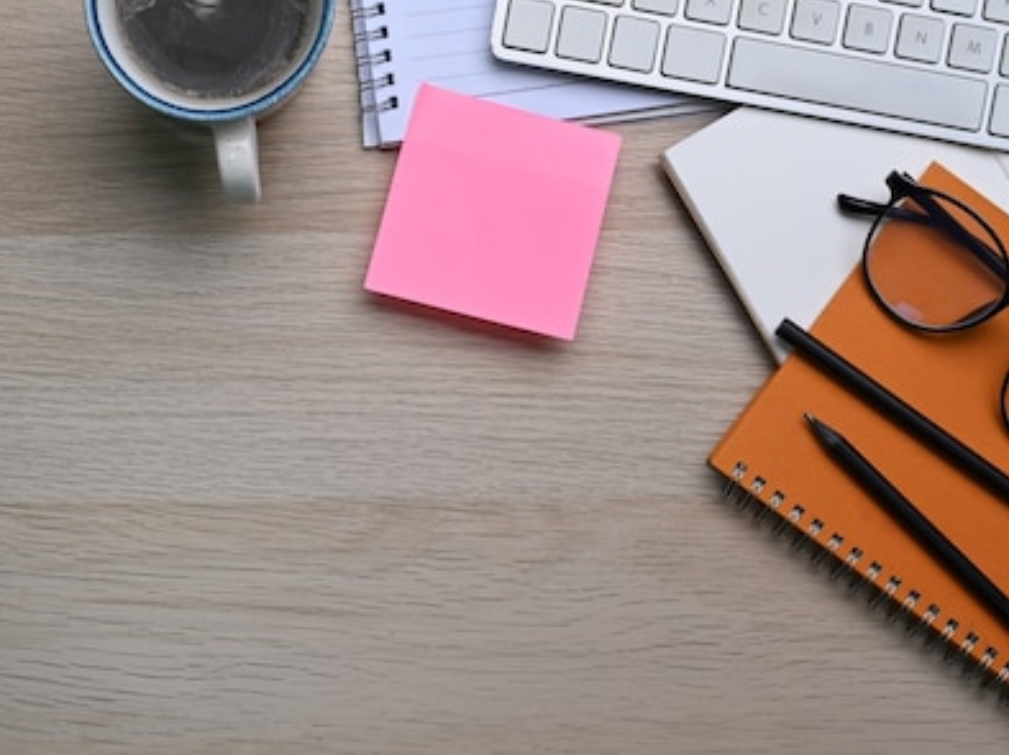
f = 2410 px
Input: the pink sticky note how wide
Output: about 8.1 cm
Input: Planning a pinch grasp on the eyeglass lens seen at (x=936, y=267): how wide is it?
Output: about 5.2 cm
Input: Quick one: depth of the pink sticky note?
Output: about 85.2 cm
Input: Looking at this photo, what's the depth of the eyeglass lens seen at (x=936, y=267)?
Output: about 85.1 cm
